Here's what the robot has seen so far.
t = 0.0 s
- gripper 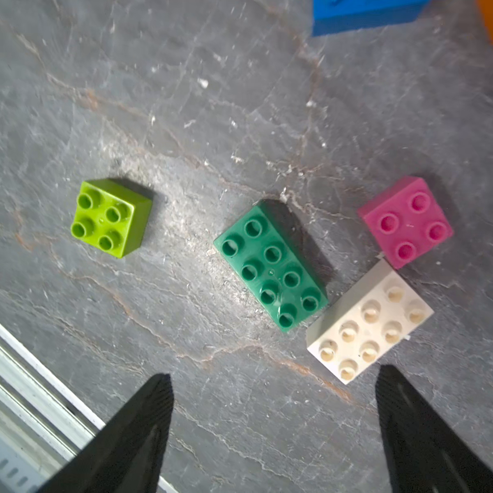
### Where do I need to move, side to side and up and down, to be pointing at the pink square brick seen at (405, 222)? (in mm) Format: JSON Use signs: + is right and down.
{"right_mm": 67, "down_mm": -33}

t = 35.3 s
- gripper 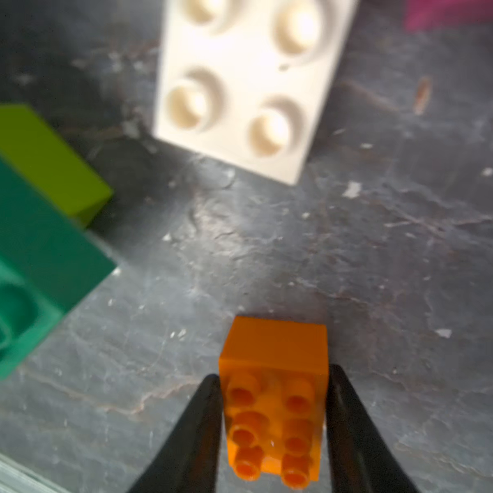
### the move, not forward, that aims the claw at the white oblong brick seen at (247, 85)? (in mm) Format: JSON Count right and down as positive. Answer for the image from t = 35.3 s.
{"right_mm": -5, "down_mm": -89}

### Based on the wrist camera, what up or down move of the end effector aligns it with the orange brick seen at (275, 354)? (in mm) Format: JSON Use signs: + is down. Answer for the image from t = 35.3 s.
{"down_mm": -22}

